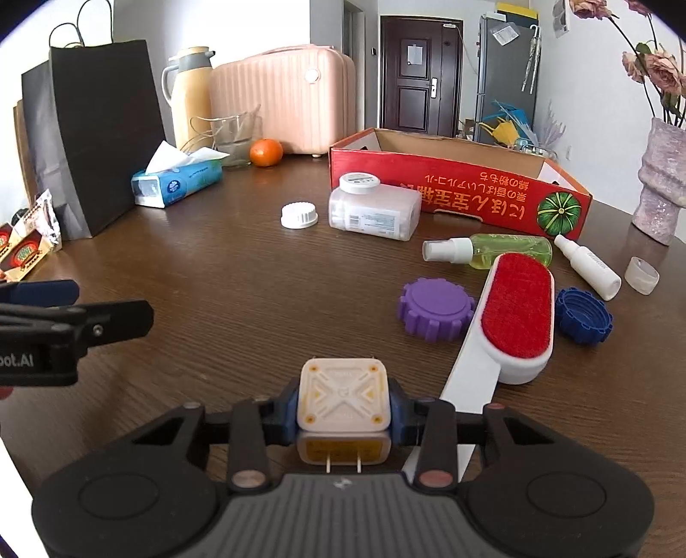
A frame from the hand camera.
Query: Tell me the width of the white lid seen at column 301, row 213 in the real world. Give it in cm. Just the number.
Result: 3.9
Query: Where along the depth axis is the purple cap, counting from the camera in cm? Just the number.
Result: 20.2
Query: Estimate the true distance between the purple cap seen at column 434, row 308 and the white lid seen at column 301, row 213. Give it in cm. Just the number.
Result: 19.2
